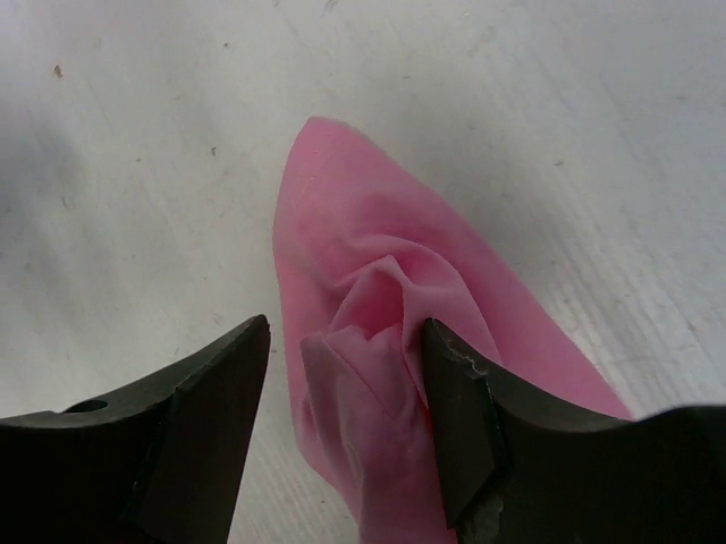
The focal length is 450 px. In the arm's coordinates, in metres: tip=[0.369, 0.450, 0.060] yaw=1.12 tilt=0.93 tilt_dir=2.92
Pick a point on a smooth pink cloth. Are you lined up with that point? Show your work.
Smooth pink cloth: at (377, 257)
Where the gripper would land if it went straight down: (344, 328)
Gap right in the picture ≈ 0.008 m
Gap up in the picture ≈ 0.024 m
Picture right, in the arm's axes = (cos(yaw), sin(yaw)) = (cos(1.12), sin(1.12)) = (0.436, 0.900)
Picture up, in the arm's axes = (-sin(yaw), cos(yaw)) = (-0.900, 0.436)
Move = gap right × picture right + gap up × picture up = 0.008 × (0.436, 0.900) + 0.024 × (-0.900, 0.436) = (-0.018, 0.018) m
Target = tip + move = (0.369, 0.450) + (-0.018, 0.018) = (0.351, 0.468) m
Length of the move = √((-0.018)² + 0.018²) = 0.025 m
Lined up (within 0.02 m)? 0.025 ≥ 0.02, so no
